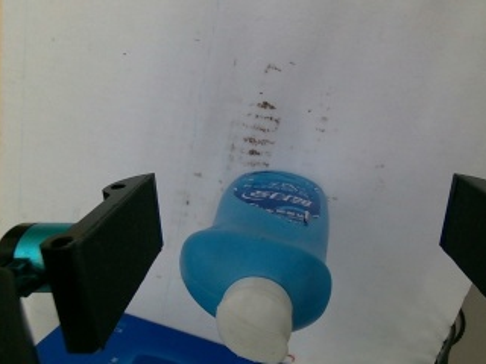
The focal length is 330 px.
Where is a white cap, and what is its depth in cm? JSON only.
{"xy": [254, 307], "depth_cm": 13.4}
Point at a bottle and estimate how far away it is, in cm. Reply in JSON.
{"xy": [254, 272], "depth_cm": 15.4}
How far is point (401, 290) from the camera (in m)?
0.334
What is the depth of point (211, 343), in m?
0.369
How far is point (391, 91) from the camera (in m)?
0.290
